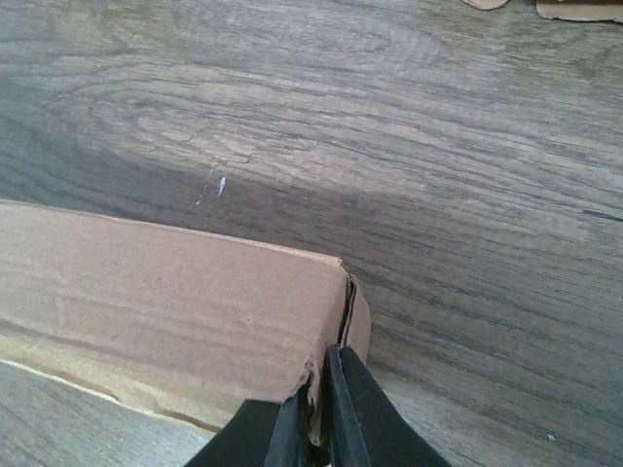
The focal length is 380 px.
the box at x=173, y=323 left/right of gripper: left
